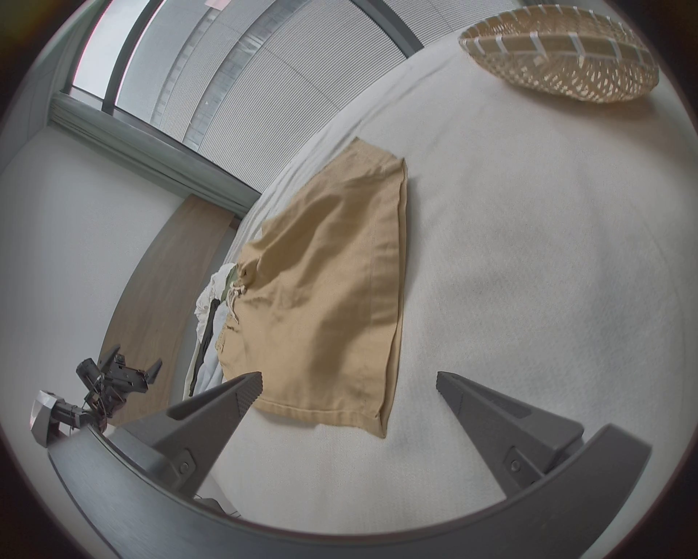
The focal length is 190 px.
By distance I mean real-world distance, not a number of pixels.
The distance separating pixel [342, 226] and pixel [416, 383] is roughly 16.0 cm.
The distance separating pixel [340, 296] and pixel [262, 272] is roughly 21.1 cm.
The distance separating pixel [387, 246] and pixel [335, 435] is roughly 14.9 cm.
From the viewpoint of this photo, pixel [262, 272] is 29.9 cm away.
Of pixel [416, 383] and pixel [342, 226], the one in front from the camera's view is pixel [416, 383].
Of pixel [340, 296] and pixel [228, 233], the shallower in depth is pixel [340, 296].
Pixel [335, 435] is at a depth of 11.8 cm.
